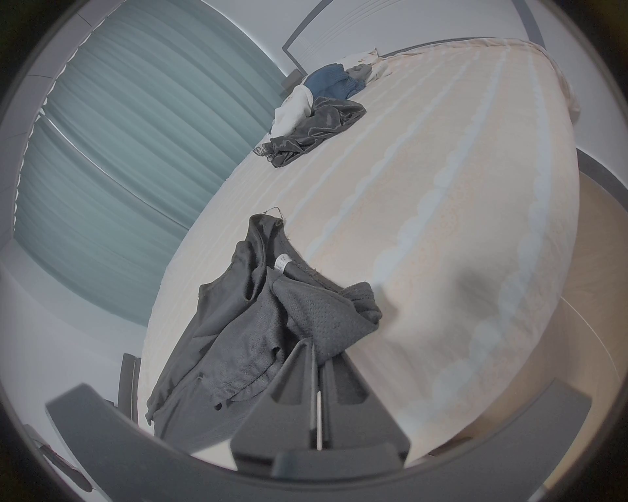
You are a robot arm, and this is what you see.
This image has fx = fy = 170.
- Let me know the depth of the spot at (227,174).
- approximately 1362 millimeters
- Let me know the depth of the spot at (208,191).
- approximately 1349 millimeters
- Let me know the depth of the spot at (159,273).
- approximately 1426 millimeters
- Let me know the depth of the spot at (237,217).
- approximately 377 millimeters
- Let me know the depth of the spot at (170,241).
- approximately 1361 millimeters
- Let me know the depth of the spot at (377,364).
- approximately 84 millimeters
